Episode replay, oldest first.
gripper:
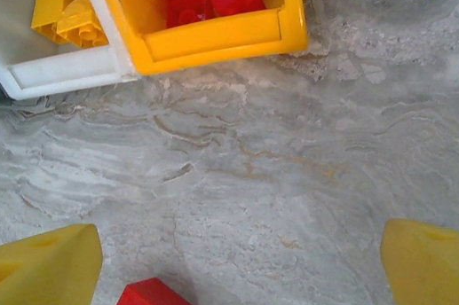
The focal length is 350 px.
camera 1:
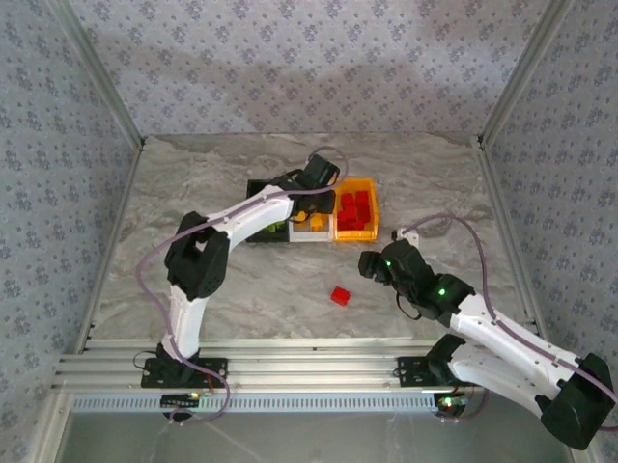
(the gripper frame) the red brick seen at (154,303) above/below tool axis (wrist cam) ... 0.112 m down
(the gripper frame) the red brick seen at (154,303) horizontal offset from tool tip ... 0.048 m left
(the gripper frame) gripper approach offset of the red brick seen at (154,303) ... 0.060 m
